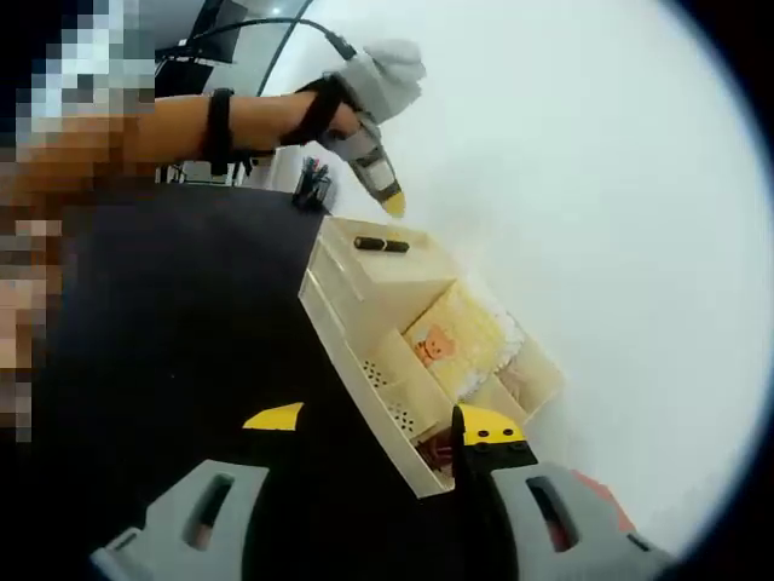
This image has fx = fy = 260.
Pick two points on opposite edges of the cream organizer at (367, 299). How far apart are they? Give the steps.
Real size ≈ 20.2 cm
Edges: (348, 389), (463, 286)
Apparent size = √((463 - 348)² + (389 - 286)²) = 154 px
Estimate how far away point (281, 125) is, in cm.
15.0
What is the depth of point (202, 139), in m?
0.128
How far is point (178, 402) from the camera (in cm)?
18.5
